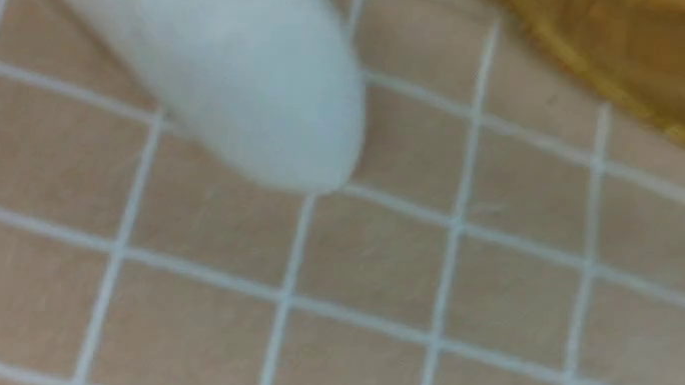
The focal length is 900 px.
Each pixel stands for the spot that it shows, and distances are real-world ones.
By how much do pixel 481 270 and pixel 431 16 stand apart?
8.6 centimetres

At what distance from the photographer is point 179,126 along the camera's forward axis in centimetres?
26.1

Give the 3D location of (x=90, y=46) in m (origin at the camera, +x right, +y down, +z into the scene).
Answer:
(-0.070, -0.041, 0.258)

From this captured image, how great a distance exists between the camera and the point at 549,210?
0.297 meters

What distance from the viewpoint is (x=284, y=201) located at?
26.6 centimetres

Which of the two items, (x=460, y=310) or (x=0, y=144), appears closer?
(x=0, y=144)

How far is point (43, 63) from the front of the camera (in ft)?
0.828

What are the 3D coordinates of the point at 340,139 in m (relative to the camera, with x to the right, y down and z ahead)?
(0.000, -0.014, 0.235)

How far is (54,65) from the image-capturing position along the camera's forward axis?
0.253 meters

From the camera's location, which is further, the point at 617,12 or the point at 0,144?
the point at 617,12

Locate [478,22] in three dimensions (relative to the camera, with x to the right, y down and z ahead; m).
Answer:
(0.046, -0.057, 0.307)

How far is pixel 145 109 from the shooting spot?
0.259 m

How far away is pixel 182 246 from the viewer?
0.826 feet

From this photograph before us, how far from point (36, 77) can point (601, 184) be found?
7.16 inches

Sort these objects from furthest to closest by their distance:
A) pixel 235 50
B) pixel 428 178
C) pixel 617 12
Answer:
pixel 617 12 → pixel 428 178 → pixel 235 50

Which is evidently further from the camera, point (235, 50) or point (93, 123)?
point (93, 123)

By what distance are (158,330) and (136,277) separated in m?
0.016

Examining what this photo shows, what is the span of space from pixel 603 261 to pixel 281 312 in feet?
0.371

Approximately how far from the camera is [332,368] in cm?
25.7

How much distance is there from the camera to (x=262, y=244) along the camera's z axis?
0.260 meters

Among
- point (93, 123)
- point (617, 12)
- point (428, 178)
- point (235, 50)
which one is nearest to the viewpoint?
point (235, 50)

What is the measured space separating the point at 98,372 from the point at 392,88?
0.124 m

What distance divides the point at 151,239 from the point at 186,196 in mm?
16
